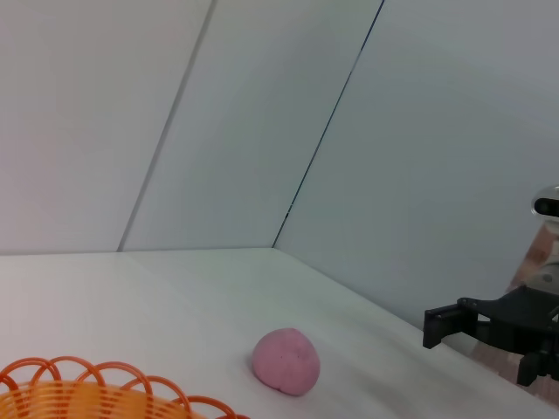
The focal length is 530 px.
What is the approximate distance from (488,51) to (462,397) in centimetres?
52.2

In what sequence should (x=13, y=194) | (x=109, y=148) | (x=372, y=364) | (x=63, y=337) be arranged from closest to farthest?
(x=63, y=337) < (x=13, y=194) < (x=109, y=148) < (x=372, y=364)

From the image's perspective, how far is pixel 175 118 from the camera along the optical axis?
0.64 meters

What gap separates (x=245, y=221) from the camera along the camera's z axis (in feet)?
2.89

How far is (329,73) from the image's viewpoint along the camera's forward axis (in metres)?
0.88

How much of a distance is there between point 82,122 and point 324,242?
21.01 inches

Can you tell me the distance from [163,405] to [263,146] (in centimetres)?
53.2

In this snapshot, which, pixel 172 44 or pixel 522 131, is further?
pixel 522 131

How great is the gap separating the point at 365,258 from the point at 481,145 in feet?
0.87

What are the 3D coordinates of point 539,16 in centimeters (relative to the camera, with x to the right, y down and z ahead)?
(40.0, -29.6, 80.8)

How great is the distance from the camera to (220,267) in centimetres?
76.3

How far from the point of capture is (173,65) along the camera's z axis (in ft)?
1.96

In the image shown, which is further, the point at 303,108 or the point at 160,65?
the point at 303,108

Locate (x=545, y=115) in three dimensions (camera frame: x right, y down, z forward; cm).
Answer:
(40.8, -14.5, 80.7)

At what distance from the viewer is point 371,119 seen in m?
0.92

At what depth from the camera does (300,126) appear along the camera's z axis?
2.908ft

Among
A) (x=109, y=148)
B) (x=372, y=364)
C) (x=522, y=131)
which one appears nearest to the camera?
(x=109, y=148)

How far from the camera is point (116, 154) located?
1.934 ft

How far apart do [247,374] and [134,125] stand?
294mm

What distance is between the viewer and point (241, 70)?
69.8cm

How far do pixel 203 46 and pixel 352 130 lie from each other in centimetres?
38.7

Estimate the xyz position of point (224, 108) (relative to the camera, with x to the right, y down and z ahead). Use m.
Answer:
(-0.065, -0.137, 0.704)
